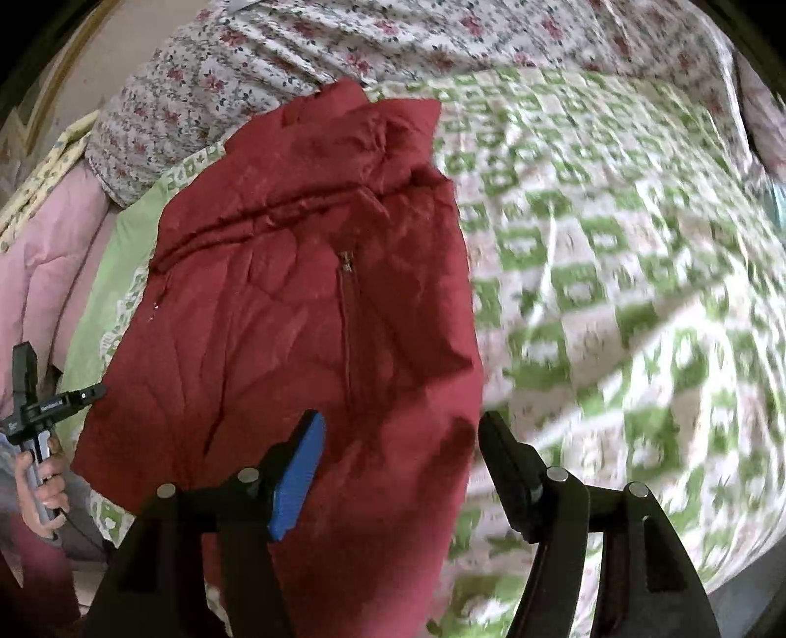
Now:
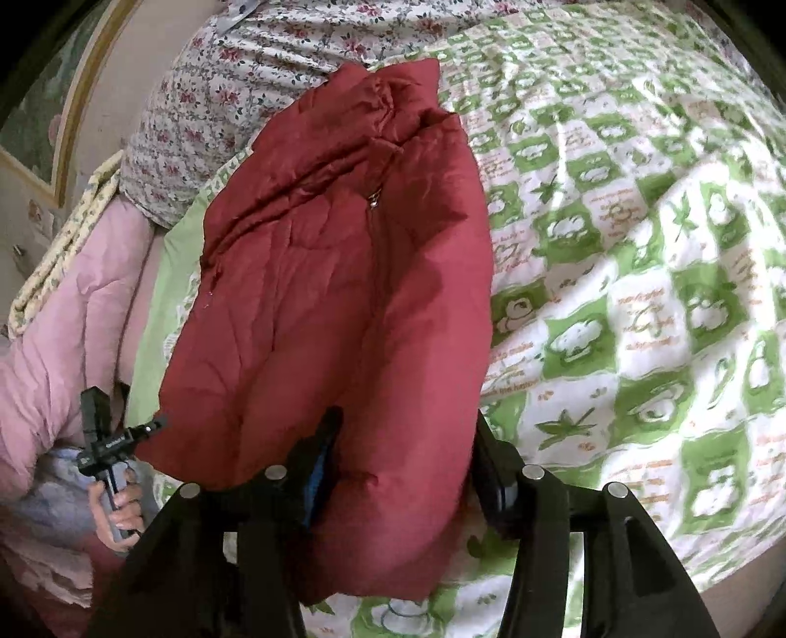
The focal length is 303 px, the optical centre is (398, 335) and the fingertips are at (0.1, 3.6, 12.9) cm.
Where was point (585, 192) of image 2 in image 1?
[565, 312]
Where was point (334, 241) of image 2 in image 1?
[300, 298]
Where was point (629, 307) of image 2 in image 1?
[581, 444]
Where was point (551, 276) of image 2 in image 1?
[515, 401]
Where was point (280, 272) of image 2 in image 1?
[235, 313]
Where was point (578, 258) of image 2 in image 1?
[545, 388]
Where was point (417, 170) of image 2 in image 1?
[403, 246]
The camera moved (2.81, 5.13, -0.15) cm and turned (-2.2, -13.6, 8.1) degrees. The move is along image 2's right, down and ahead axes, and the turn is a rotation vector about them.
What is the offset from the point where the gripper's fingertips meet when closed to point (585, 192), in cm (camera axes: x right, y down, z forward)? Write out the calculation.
Same point in image 1: (565, 312)
Lens distortion: too large to triangulate
Estimated depth ~ 15.1 cm
Right of the camera ~ 12.0 cm
Down from the camera ~ -9.2 cm
From the fingertips = (right, down, depth) - fingertips = (12.0, -9.2, 15.1) - (0.1, 3.6, 12.9) = (11.9, -12.8, 2.2) cm
Between the fingers? no
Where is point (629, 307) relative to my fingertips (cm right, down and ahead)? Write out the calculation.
Same point in image 1: (581, 444)
Lens distortion: too large to triangulate
Estimated depth ~ 11.0 cm
Right of the camera ~ 10.7 cm
Down from the camera ~ -1.3 cm
From the fingertips = (right, down, depth) - fingertips = (10.7, -1.3, 11.0) - (0.1, 3.6, 12.9) = (10.6, -4.9, -1.9) cm
Between the fingers? no
